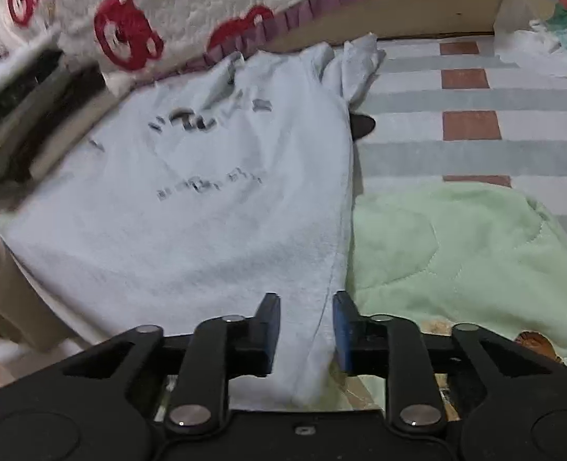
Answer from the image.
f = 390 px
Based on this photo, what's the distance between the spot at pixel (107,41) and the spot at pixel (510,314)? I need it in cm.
99.6cm.
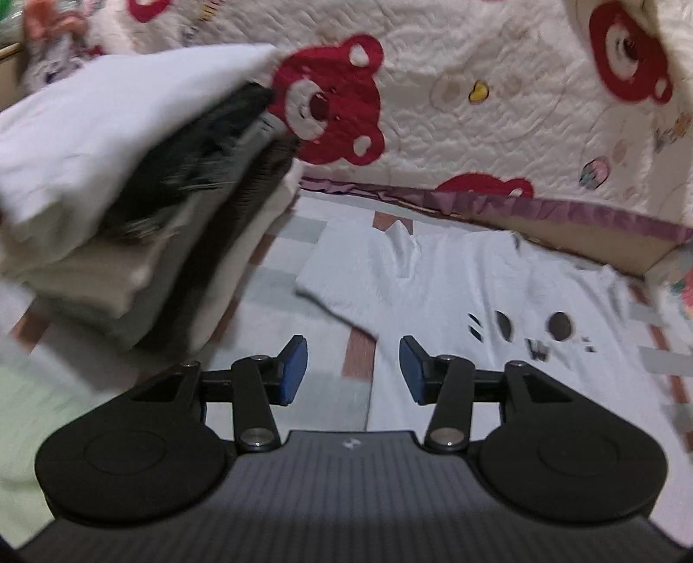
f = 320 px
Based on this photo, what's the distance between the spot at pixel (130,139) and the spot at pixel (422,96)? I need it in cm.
46.0cm.
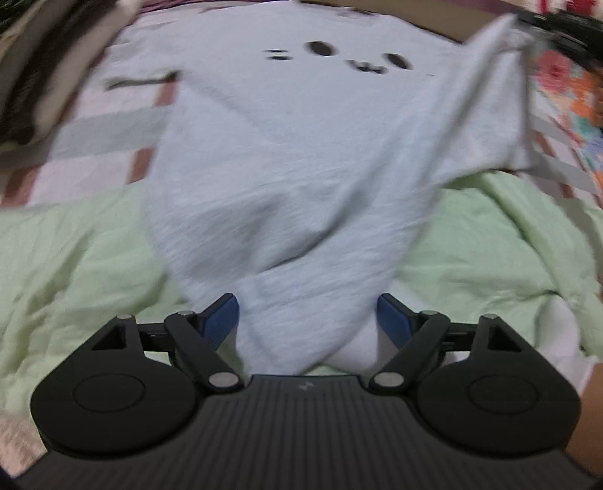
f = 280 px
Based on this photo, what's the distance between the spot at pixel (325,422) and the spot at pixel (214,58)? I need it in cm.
36.3cm.
